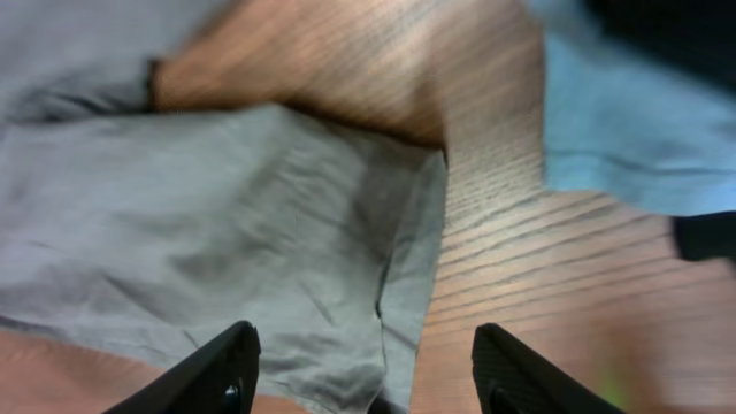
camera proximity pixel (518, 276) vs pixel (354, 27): pixel (354, 27)
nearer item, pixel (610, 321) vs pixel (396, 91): pixel (396, 91)
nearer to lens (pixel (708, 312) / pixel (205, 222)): pixel (708, 312)
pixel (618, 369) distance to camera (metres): 0.202
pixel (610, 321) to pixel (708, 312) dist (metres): 0.038
